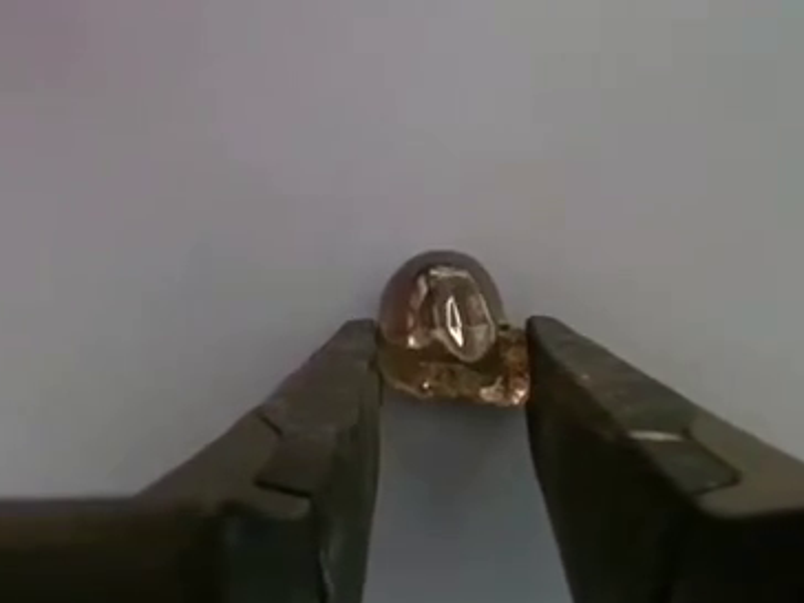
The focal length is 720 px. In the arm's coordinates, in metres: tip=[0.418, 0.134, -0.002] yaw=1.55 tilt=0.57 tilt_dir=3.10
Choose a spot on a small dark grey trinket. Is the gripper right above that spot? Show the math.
Small dark grey trinket: pixel (442, 334)
Where the gripper would land: (457, 361)
Error right in the image ≈ -0.003 m
Error up in the image ≈ 0.003 m
Image right, in the arm's axes = (cos(yaw), sin(yaw)) = (cos(1.55), sin(1.55)) = (0.021, 1.000)
Image up, in the arm's axes = (-sin(yaw), cos(yaw)) = (-1.000, 0.021)
Move = error right × image right + error up × image up = -0.003 × (0.021, 1.000) + 0.003 × (-1.000, 0.021) = (-0.003, -0.003) m
Goal = tip + move = (0.418, 0.134) + (-0.003, -0.003) = (0.415, 0.131) m
Distance to move = √((-0.003)² + (-0.003)²) = 0.004 m
Lined up (within 0.02 m)? 0.004 < 0.02, so yes
